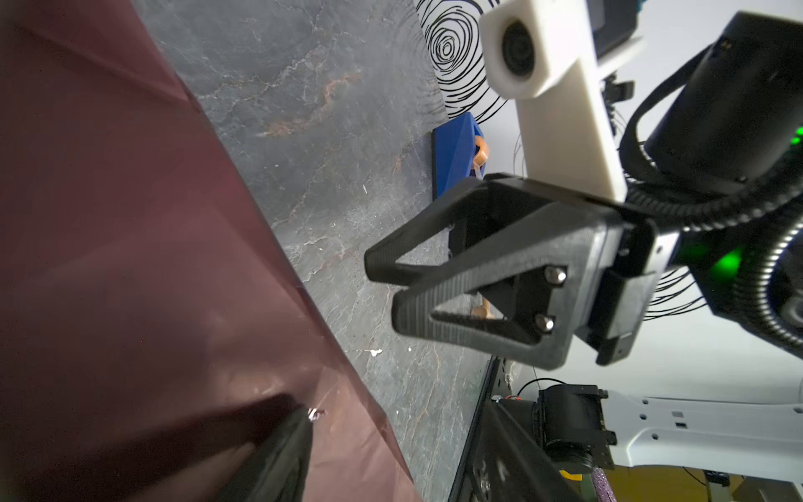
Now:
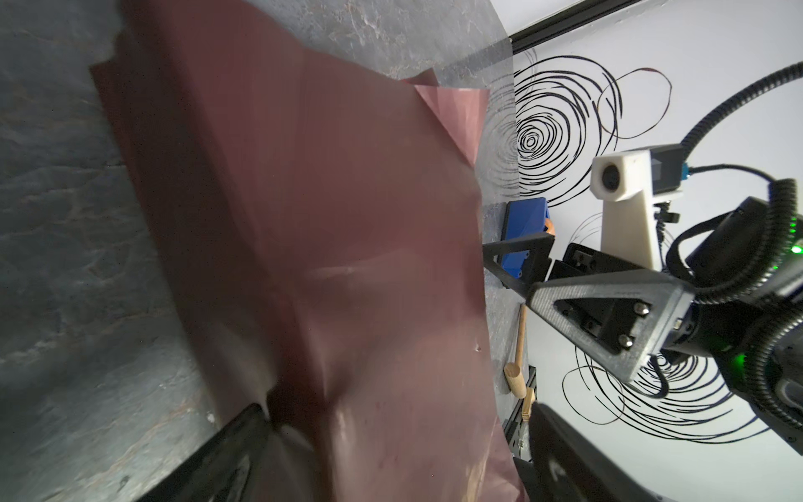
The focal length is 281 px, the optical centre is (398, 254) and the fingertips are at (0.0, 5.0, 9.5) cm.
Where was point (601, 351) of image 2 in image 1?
[516, 343]
